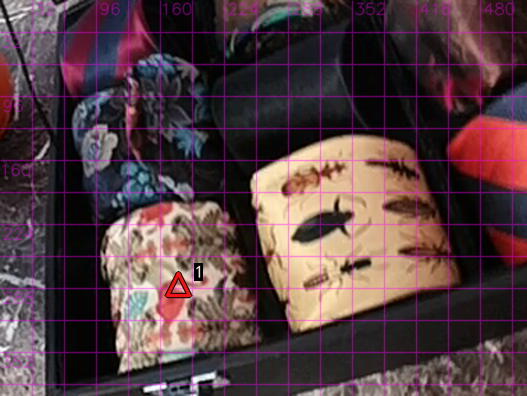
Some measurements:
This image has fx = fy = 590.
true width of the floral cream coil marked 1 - 5.9 cm
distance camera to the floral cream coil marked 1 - 23.4 cm
